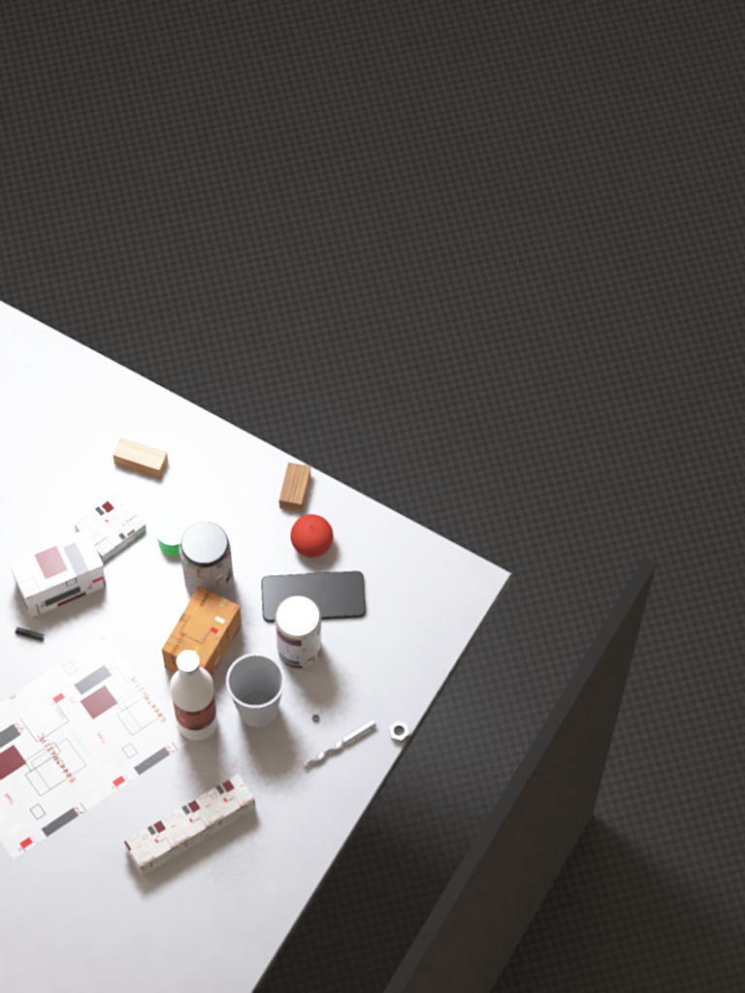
Find the real distance, not the image one, between pixel column 16, row 631 and the can at column 298, row 631. No need to be exact.

0.4 m

Depth comparison between the box at column 58, row 573 and pixel column 561, row 871: which is farther?

Pixel column 561, row 871

Order pixel column 44, row 706 and pixel column 738, row 23 by distance to the camera: which is closest?

Pixel column 44, row 706

If you stretched a string from the phone at column 318, row 588 straight to pixel column 738, row 23, how long would it be? No need to be exact.

2.0 m

What's the distance from my viewpoint to the phone at column 318, row 588? No need to be exact.

3.9 m

